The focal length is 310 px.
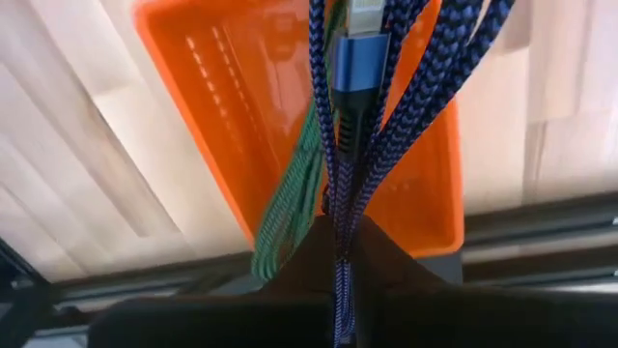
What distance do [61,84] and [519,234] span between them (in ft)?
1.136

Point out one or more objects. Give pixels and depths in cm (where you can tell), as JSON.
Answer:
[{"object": "orange bin", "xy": [208, 116], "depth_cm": 14.9}, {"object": "green braided cable", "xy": [291, 197]}]

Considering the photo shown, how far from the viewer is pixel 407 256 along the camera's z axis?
7.5 centimetres

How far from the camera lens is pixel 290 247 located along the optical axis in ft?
0.549

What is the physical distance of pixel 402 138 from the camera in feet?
0.254

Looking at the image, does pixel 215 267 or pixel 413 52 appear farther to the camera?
pixel 215 267

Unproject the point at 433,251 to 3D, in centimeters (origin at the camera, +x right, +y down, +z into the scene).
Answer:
(7.3, 4.3, 17.8)

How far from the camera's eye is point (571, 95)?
7.46 inches

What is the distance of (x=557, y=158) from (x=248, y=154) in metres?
0.209

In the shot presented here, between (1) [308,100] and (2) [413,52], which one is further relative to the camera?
(1) [308,100]

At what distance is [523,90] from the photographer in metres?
0.190

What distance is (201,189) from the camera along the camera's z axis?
255 mm

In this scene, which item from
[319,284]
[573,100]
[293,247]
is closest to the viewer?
[319,284]

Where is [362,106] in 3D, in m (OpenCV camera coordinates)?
(0.014, -0.018, 0.079)

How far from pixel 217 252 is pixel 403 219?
0.178 metres

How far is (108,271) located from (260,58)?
28.6 cm

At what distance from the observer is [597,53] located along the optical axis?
0.578 ft

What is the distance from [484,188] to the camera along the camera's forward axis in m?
0.231
